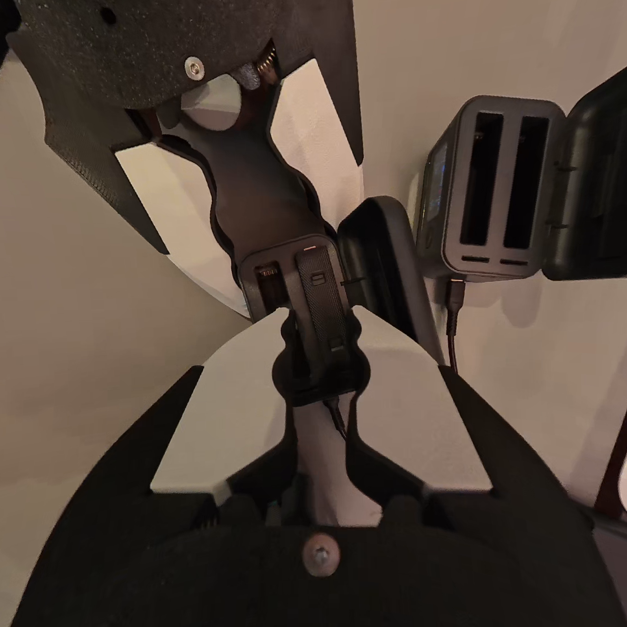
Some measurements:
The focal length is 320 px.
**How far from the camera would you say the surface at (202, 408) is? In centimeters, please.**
7.9 centimeters.

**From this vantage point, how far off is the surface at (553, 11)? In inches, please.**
7.2 inches.

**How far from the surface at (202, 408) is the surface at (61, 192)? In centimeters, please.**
19.6 centimeters.

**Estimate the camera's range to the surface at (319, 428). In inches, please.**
7.9 inches.

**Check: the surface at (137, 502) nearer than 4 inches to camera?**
Yes.

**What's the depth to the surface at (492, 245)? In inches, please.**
5.6 inches.

